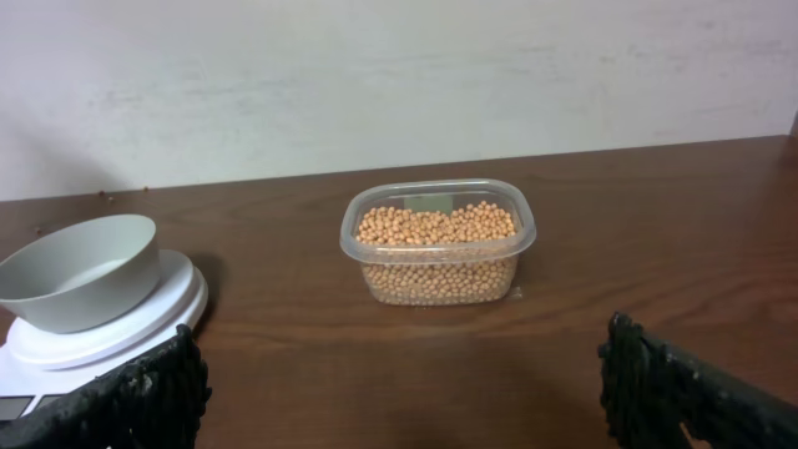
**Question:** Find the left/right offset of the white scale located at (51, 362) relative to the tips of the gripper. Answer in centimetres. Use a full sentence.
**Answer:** The left/right displacement of the white scale located at (51, 362) relative to the tool tip is 25.0cm to the left.

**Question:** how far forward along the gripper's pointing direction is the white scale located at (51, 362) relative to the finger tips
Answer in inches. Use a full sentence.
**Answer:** Looking down the gripper's axis, the fingertips are behind the white scale located at (51, 362) by 5.9in.

